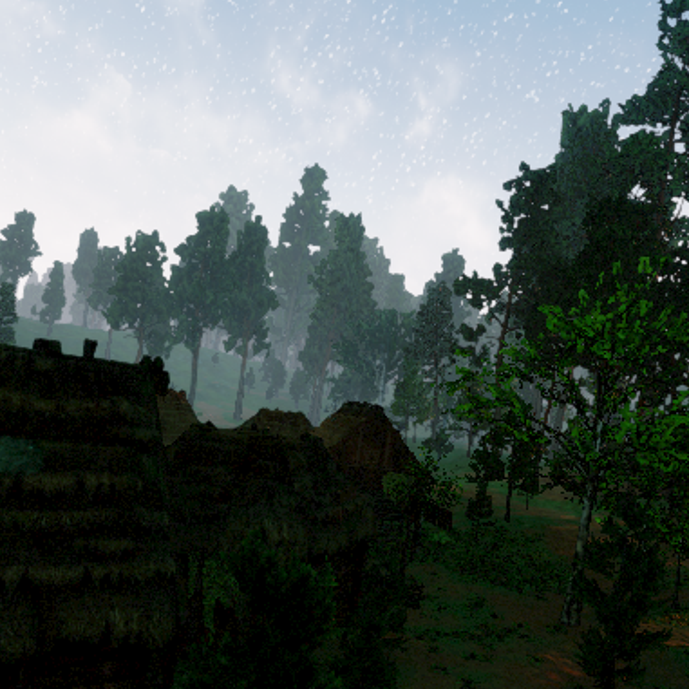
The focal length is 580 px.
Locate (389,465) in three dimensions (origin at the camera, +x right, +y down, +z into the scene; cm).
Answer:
(336, 889, 4110)

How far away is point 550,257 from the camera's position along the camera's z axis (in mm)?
66714

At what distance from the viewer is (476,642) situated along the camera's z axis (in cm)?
1947

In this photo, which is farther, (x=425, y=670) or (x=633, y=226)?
(x=633, y=226)

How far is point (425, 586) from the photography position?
2487 centimetres

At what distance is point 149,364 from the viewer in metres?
14.8

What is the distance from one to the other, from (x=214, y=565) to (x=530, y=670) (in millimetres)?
10905

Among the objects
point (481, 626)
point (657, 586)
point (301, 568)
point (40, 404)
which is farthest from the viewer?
point (481, 626)

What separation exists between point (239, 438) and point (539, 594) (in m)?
16.3

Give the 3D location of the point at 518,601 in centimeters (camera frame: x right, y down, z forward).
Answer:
(761, 1134, 2340)

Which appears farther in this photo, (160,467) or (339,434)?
(339,434)

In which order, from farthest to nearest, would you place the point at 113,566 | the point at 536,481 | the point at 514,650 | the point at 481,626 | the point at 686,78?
the point at 686,78 > the point at 536,481 > the point at 481,626 > the point at 514,650 > the point at 113,566

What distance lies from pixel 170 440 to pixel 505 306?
4039cm

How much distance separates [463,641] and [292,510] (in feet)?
28.9

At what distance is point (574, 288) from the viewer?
56711mm

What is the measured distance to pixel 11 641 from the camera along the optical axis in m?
9.33

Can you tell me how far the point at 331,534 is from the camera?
1765 cm

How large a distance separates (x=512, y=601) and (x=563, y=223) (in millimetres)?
64386

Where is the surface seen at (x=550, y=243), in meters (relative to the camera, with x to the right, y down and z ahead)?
(23.89, -11.43, 65.84)

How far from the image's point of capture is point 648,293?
52.8 meters

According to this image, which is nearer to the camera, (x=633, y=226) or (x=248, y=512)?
(x=248, y=512)

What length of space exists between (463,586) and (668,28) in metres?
81.1

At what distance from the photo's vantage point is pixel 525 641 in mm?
19695
